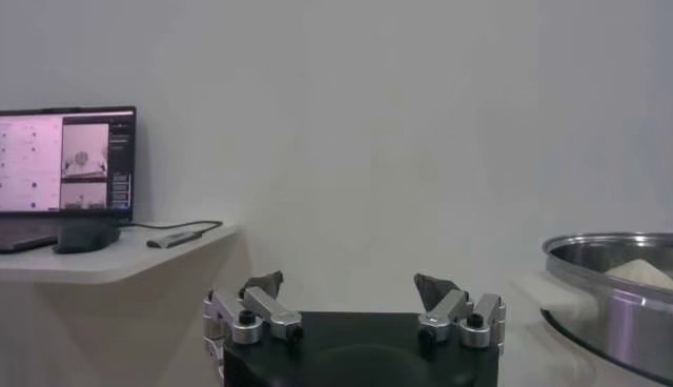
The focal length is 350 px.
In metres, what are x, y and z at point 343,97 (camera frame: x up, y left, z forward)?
(0.191, -0.010, 0.678)

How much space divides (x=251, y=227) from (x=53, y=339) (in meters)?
0.580

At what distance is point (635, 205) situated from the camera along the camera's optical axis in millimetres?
611

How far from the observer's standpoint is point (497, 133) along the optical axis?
641 millimetres

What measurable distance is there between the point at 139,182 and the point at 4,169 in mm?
291

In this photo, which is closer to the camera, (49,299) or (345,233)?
(345,233)

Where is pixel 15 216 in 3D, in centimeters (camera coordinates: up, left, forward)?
(-4.5, 69.2, 73.4)

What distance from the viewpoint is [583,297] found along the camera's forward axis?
0.997 ft

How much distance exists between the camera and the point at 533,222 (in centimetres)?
64.1

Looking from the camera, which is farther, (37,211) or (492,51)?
(37,211)

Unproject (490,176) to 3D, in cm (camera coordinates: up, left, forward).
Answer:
(3.5, -28.6, 64.7)

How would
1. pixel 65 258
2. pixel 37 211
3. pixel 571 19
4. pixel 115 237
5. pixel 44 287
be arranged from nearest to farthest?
pixel 65 258
pixel 115 237
pixel 571 19
pixel 37 211
pixel 44 287

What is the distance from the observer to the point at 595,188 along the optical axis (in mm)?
621

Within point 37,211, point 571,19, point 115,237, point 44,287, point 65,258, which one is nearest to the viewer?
point 65,258

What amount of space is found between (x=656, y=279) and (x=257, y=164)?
2.092 feet

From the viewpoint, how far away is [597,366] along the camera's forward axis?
297 mm

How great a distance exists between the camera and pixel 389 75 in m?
0.663

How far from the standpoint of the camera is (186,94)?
726 mm

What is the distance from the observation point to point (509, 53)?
631 millimetres

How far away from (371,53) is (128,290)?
2.414 ft

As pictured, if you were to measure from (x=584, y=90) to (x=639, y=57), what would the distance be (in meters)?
0.102

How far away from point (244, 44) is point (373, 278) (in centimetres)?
53.9
